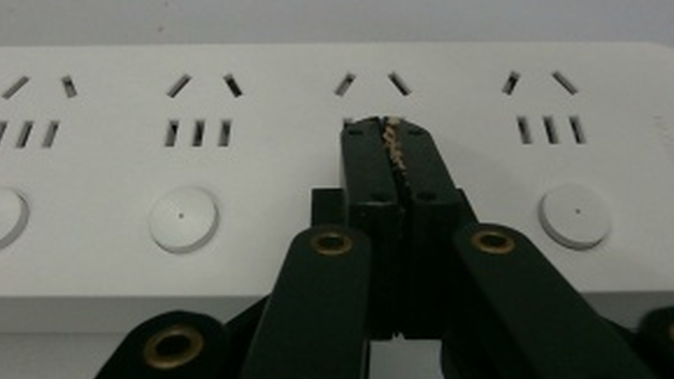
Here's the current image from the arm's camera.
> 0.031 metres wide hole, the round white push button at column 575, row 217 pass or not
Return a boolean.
true
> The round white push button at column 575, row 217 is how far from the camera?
0.11 metres
